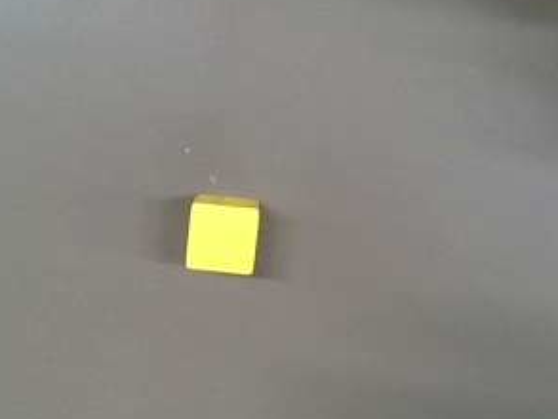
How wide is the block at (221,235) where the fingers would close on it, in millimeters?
It's about 52 mm across.
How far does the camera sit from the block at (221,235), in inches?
Maybe 21.1 in.
